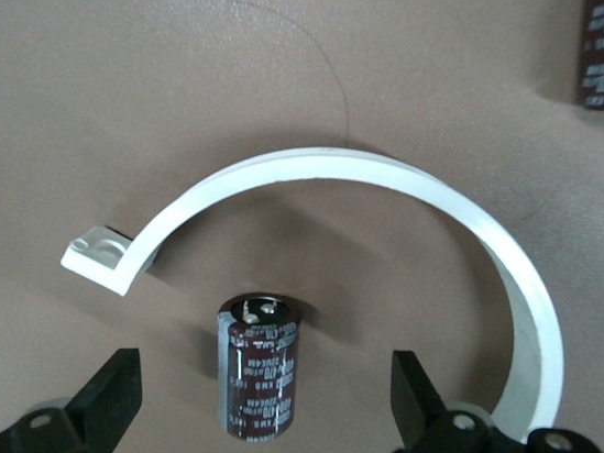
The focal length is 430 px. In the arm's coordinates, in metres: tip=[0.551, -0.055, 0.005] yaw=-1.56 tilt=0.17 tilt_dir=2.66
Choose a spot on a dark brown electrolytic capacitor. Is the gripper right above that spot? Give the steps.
Dark brown electrolytic capacitor: pixel (260, 368)
Going straight down, the gripper lands at: (266, 373)
Error right in the image ~ 0.000 m
Error up in the image ~ 0.012 m
Image right, in the arm's axes = (cos(yaw), sin(yaw)) = (cos(-1.56), sin(-1.56)) = (0.011, -1.000)
Image up, in the arm's axes = (-sin(yaw), cos(yaw)) = (1.000, 0.011)
Move = error right * image right + error up * image up = 0.000 * (0.011, -1.000) + 0.012 * (1.000, 0.011) = (0.012, 0.000) m
Goal = tip + move = (0.551, -0.055) + (0.012, 0.000) = (0.563, -0.055) m
Length of the move = sqrt(0.012**2 + 0.000**2) = 0.012 m
Lined up (within 0.02 m)? 0.012 < 0.02, so yes
